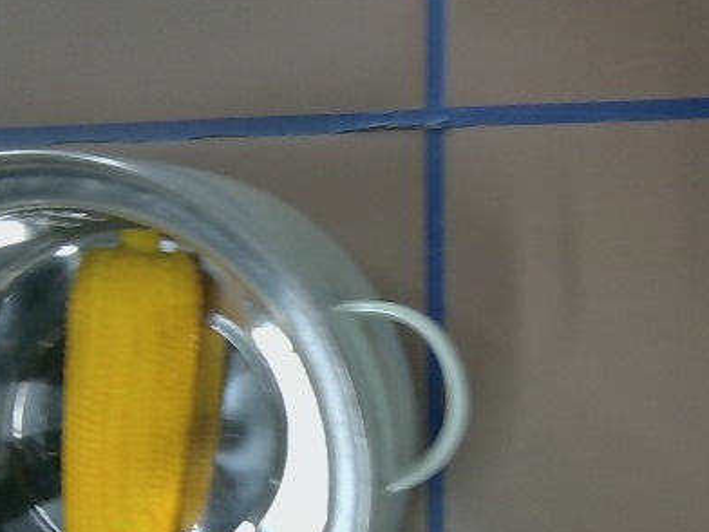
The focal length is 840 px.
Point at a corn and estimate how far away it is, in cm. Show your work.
Location: (136, 476)
Edges: (64, 443), (214, 443)
Size in the image = 214 - 64 = 150 px
True size ~ 6.4 cm
Distance from the camera = focal length * true size / size in the image = 840 * 6.4 / 150 = 35.8 cm
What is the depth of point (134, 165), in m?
0.289
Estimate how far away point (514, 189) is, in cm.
41.6
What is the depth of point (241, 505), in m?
0.397
